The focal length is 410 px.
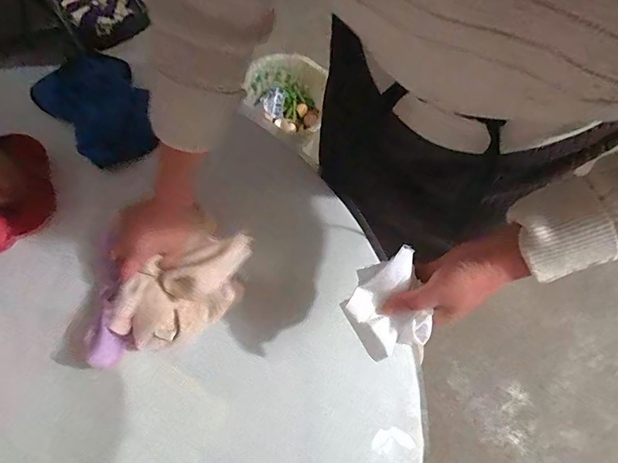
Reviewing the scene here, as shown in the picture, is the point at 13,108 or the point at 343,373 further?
the point at 13,108

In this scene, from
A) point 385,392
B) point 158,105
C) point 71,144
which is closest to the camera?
point 158,105

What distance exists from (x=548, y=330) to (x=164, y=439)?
1180 mm

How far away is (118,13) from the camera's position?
103.3 centimetres

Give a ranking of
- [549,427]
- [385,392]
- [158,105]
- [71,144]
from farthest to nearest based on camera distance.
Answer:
[549,427] > [71,144] > [385,392] > [158,105]

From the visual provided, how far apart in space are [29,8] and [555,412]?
2.116m

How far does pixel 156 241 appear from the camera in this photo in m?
0.535

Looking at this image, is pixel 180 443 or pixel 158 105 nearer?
pixel 158 105

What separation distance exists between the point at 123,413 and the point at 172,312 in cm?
14.9

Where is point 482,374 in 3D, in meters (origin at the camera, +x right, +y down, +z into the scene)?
(0.515, 0.432, 1.198)

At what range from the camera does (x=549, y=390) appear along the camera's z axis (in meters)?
1.168

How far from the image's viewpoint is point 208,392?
21.53 inches

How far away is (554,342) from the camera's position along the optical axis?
4.036ft

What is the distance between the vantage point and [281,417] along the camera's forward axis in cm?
55.8

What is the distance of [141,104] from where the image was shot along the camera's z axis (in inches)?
26.64

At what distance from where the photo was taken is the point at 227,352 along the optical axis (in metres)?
0.569

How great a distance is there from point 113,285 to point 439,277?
0.431 meters

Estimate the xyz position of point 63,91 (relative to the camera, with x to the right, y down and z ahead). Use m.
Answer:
(-0.415, -0.229, 0.693)

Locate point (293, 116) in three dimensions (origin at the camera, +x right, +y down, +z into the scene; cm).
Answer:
(-5.1, -32.5, 123.3)

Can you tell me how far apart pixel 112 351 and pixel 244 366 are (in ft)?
0.597

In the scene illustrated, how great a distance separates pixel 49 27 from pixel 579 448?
7.211ft

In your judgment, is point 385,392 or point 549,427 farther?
point 549,427

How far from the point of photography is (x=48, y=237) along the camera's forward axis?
59.6cm
